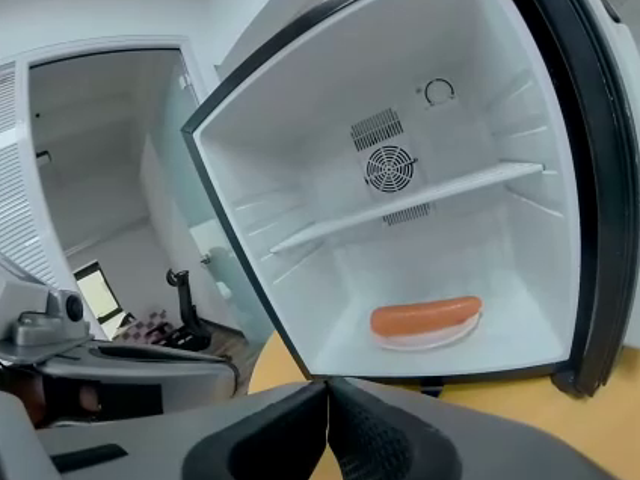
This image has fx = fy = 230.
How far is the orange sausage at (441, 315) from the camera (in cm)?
35.7
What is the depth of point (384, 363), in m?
0.326
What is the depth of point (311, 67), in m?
0.216
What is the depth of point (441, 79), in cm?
28.8
